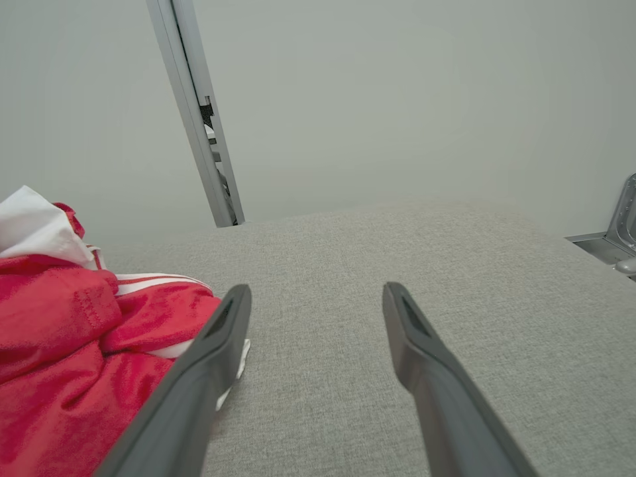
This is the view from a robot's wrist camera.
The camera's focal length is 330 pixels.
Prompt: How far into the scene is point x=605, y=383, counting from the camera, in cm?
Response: 18.8 cm

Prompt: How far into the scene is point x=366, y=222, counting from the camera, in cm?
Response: 40.4 cm

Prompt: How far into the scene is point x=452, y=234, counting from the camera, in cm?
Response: 35.8 cm

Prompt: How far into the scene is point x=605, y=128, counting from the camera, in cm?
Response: 73.7 cm

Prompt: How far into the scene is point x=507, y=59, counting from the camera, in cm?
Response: 65.2 cm

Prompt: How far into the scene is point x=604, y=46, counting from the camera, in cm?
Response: 65.5 cm

